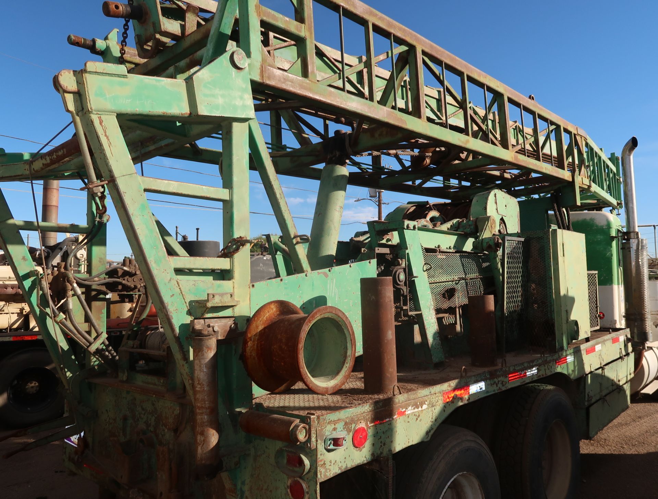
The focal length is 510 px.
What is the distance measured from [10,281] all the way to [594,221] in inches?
413

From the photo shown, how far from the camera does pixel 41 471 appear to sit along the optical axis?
19.6 ft

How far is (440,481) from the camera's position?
310 cm

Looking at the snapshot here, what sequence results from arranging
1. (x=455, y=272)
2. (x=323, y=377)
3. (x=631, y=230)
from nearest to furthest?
(x=323, y=377), (x=455, y=272), (x=631, y=230)

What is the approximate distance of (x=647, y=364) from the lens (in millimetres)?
7430

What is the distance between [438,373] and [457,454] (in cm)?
69

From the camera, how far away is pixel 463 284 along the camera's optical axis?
4840mm

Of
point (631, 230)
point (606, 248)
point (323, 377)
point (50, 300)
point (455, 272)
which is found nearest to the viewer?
point (323, 377)

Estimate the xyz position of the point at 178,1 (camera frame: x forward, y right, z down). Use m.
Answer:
(3.83, -1.13, -1.86)

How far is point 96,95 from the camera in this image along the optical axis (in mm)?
2539

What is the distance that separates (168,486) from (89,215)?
245 centimetres

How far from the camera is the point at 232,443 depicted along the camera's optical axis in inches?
108

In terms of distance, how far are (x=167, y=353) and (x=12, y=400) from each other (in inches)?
265

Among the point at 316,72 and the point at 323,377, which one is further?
the point at 316,72

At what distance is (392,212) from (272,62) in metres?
3.39

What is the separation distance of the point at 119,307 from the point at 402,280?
8.24 m

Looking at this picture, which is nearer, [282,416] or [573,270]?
[282,416]

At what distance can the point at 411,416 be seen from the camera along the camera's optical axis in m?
3.01

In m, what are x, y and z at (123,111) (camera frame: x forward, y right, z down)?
(2.62, -1.05, -0.71)

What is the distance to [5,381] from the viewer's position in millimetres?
8109

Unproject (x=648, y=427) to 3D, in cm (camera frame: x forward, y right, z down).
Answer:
(694, 435, 242)

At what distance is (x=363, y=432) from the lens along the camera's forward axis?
271 centimetres

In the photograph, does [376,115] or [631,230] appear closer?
[376,115]
